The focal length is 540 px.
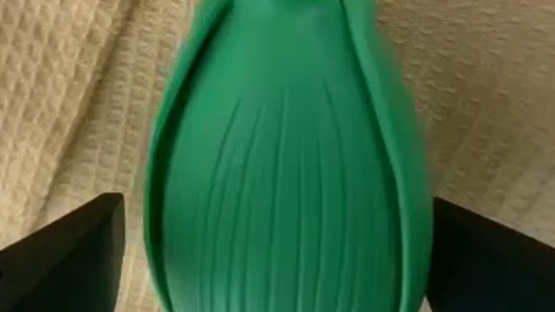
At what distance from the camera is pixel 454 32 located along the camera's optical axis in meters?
0.097

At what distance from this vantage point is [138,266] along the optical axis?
0.432ft

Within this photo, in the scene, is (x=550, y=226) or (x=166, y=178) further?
(x=550, y=226)

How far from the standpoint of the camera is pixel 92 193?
0.120 m

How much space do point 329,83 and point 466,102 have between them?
37mm

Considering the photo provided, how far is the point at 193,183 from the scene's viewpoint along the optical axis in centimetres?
8.4

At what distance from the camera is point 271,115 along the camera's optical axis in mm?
79

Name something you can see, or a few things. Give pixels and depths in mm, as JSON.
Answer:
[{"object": "ribbed green vegetable", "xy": [283, 185], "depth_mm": 82}]

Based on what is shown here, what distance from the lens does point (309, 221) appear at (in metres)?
0.083

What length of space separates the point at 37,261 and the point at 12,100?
0.049 metres

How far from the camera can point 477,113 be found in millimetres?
105

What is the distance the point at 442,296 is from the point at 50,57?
0.281 ft

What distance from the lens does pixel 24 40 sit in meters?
0.101

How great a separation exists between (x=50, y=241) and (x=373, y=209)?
0.160ft

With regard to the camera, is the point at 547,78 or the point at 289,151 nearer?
the point at 289,151

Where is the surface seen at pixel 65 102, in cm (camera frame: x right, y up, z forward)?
(-4.4, 1.1, 10.7)

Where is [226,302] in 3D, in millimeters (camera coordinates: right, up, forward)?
(-8, -24, 88)

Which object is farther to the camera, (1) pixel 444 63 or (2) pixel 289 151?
(1) pixel 444 63
